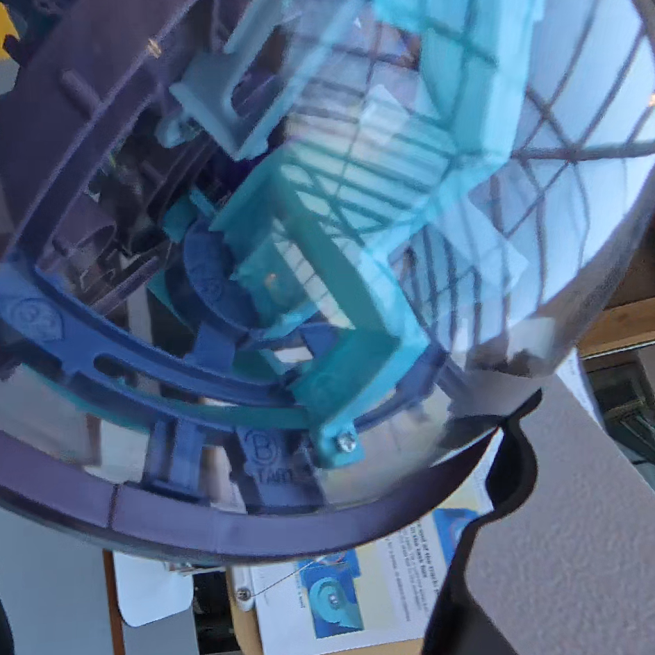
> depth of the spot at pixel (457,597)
7 centimetres.
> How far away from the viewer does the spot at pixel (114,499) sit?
7 centimetres.
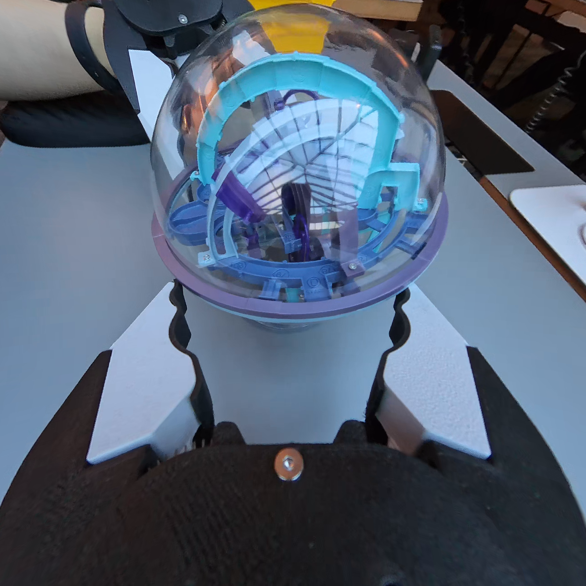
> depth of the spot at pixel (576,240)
29 centimetres.
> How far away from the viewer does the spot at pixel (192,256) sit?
11 centimetres.
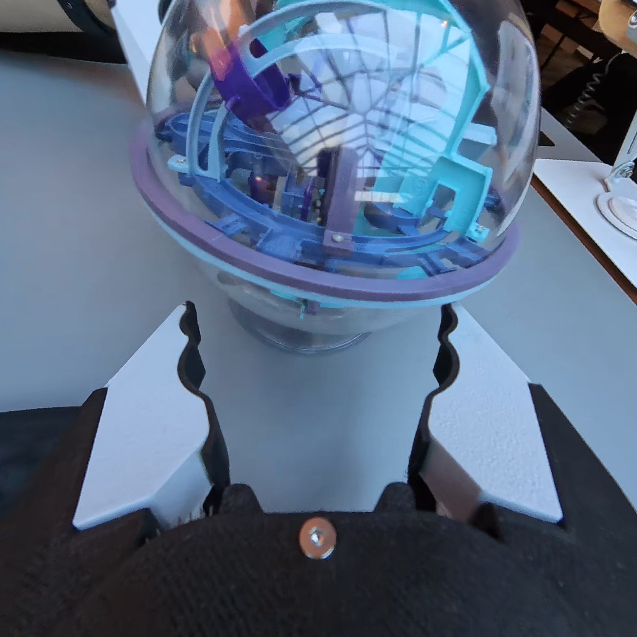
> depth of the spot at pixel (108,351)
17 centimetres.
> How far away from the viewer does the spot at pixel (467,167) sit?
10 centimetres.
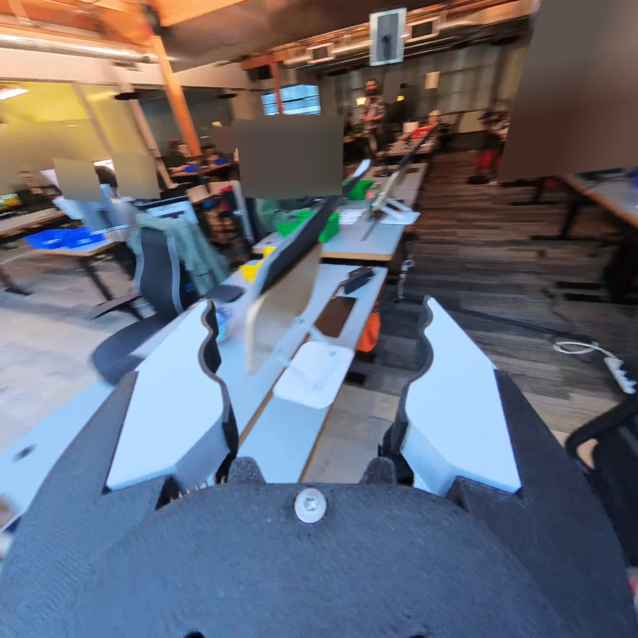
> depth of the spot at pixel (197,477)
7 centimetres.
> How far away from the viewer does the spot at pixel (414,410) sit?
7 centimetres.
